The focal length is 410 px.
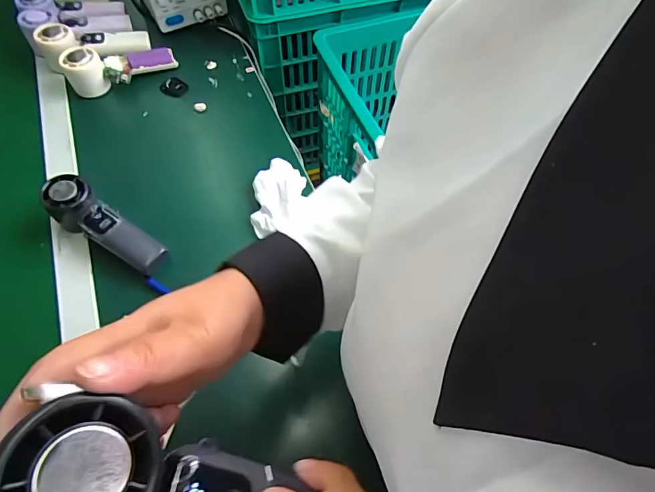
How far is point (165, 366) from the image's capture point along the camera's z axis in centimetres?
17.7

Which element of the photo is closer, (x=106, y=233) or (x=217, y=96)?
(x=106, y=233)

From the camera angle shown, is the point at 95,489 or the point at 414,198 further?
the point at 414,198

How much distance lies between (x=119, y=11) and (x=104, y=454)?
0.816 meters

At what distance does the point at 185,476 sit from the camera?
6.88 inches

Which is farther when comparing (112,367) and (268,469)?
(268,469)

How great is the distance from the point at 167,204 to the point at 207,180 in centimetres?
7.8

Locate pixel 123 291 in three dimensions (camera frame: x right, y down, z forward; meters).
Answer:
(-0.238, 0.053, 0.473)

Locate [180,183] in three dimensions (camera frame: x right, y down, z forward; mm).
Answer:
(-244, -103, 673)

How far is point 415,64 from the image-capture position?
0.186m

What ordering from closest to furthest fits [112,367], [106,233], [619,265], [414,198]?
[619,265], [112,367], [414,198], [106,233]

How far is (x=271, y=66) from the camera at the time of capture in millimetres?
740

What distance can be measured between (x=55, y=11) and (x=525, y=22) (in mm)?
815

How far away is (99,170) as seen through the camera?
2.108 ft

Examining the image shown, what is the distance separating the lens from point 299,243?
10.75 inches

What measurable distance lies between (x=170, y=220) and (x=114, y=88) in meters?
0.226

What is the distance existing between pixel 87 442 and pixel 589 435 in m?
0.170

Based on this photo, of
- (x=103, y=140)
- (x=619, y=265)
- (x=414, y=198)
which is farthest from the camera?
(x=103, y=140)

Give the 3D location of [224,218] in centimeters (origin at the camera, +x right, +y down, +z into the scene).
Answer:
(-17.8, -4.7, 70.5)

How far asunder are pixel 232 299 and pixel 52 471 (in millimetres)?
108

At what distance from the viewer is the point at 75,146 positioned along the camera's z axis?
620 mm

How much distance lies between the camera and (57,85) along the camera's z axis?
0.656 m

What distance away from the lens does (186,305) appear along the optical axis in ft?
0.688
